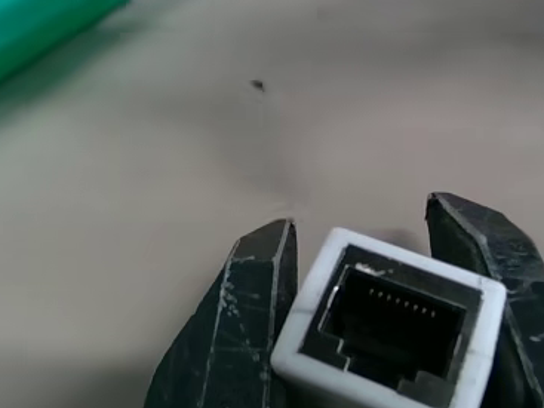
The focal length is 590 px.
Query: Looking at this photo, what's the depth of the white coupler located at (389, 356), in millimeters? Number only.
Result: 70
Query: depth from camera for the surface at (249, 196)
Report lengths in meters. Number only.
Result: 0.116
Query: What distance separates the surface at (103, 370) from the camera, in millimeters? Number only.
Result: 91
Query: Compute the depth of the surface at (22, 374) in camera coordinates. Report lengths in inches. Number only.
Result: 3.6
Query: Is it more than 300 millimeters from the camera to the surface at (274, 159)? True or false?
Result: False
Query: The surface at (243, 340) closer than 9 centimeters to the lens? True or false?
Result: True
